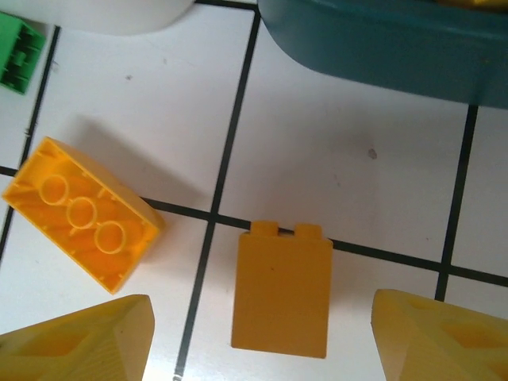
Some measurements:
Depth estimate for the white tiles located at (340, 150), please. Use cm. No need to be exact.
Answer: 14 centimetres.
Not the pixel distance, the real one: how far is the orange brick located at (282, 294) from the green brick located at (17, 52)? Use cm. No need to be exact.
Answer: 16 centimetres.
ok so the green brick located at (17, 52) and the orange brick located at (282, 294), which one is further away from the camera in this shot
Answer: The green brick.
Is the white bin located at (119, 12) nearer to the camera than the dark teal bin located at (389, 44), or the other way round?
Answer: The dark teal bin.
Please check if the orange brick located at (282, 294)'s width goes beyond 2 centimetres.
Answer: Yes.
Between the dark teal bin located at (389, 44) and the white tiles located at (340, 150), how far is it? Use cm. No need to be exact.
Answer: 5 centimetres.
